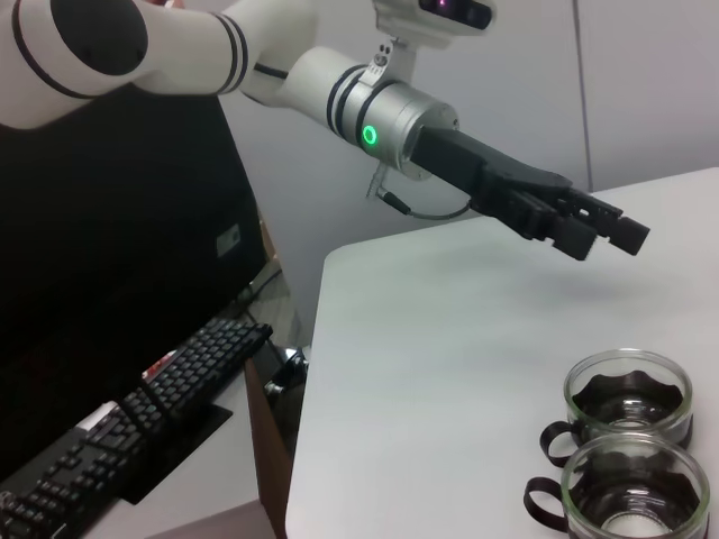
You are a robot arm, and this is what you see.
camera to pixel column 69, row 330 distance pls
A: 126.1cm B: 44.8cm C: 75.2cm
C
Does pixel column 586, row 288 lie beyond 40cm of the camera?
A: No B: Yes
B
What's the distance from my viewpoint to pixel column 274, row 192?
A: 47.3cm B: 160.2cm C: 87.1cm
C
